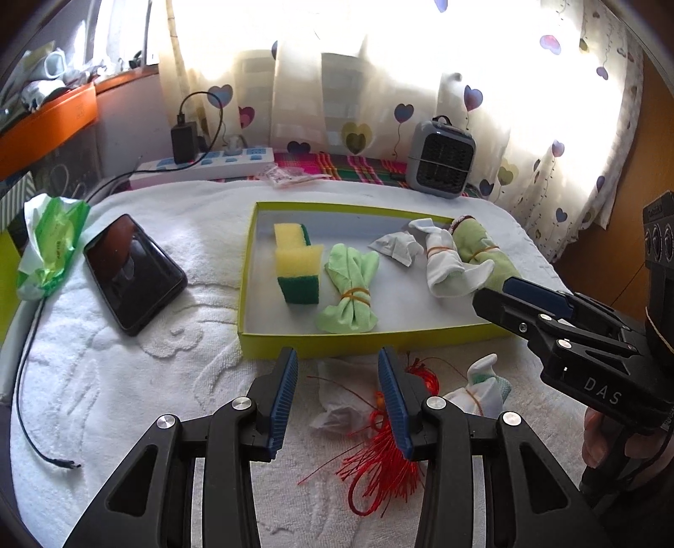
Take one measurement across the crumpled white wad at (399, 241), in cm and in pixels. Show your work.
Real size ≈ 3.0 cm
Edge pixels: (391, 257), (405, 231)
Apparent size = √((405 − 391)² + (257 − 231)²) = 30 px
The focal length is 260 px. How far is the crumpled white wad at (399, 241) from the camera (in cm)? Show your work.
Depth = focal length × real size / apparent size = 260 × 3.0 / 30 = 26.0 cm
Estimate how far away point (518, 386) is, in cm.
18.5
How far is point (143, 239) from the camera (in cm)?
20.8
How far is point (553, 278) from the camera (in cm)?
32.2
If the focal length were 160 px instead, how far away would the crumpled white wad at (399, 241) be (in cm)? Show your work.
Depth = focal length × real size / apparent size = 160 × 3.0 / 30 = 16.0 cm
